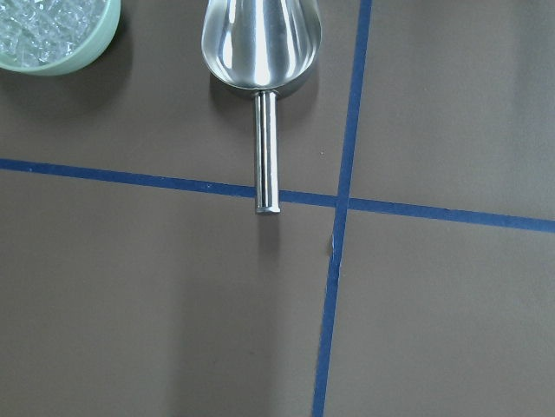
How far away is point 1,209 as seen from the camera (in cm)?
37.0

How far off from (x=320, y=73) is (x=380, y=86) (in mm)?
53

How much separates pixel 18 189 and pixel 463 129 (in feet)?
1.318

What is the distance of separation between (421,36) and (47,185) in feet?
1.185

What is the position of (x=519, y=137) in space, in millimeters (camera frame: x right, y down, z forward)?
(203, -59, 337)

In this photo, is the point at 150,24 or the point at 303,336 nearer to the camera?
the point at 303,336

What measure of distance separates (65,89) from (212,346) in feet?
0.887

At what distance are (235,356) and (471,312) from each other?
202 millimetres

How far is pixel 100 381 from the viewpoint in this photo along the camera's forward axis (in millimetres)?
354

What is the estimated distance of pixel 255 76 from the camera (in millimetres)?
330

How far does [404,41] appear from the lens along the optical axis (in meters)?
0.349

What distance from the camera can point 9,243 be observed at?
0.367m

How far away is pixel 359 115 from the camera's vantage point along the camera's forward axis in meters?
0.349

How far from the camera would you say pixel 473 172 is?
1.112ft

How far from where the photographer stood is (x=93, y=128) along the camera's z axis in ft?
1.205

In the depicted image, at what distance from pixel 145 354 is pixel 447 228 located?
0.928 feet

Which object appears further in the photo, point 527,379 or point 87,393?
point 87,393

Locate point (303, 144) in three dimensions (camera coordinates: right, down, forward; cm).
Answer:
(2.1, -5.5, 35.1)

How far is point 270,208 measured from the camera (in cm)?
29.3

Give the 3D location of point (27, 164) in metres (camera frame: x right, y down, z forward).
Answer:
(-0.232, -0.039, 0.370)
